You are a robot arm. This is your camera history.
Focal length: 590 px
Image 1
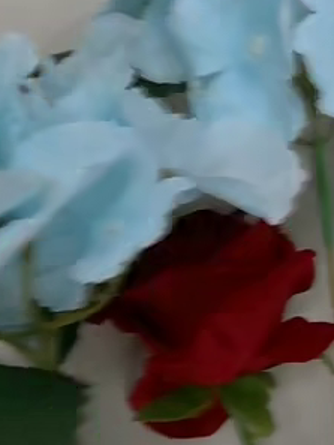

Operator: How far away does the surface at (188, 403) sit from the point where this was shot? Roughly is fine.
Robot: Maybe 22 cm.
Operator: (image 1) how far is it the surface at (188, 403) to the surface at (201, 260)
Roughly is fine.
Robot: Just about 6 cm.
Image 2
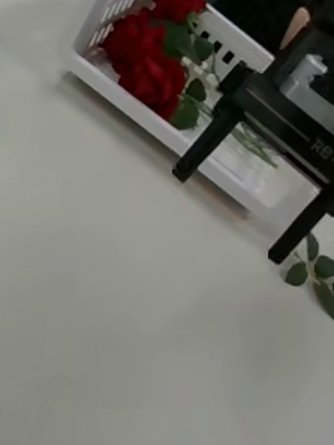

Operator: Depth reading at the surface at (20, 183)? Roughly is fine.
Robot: I'd estimate 58 cm.
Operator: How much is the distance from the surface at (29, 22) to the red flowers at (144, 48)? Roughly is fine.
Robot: They're about 16 cm apart.
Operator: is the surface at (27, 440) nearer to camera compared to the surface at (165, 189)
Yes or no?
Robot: yes
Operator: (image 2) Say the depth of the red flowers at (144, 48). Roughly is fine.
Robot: Maybe 80 cm.
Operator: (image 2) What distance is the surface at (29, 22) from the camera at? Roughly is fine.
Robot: About 80 cm.
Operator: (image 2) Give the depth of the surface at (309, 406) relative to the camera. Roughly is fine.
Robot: 61 cm.
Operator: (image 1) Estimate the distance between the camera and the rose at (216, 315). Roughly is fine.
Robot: The depth is 20 cm.
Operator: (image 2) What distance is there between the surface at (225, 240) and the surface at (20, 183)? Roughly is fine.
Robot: My estimate is 27 cm.
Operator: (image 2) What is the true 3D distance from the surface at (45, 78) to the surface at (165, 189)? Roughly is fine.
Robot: It's about 21 cm.
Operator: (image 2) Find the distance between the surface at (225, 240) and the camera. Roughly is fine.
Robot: Roughly 72 cm.
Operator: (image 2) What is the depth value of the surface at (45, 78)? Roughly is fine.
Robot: I'd estimate 73 cm.
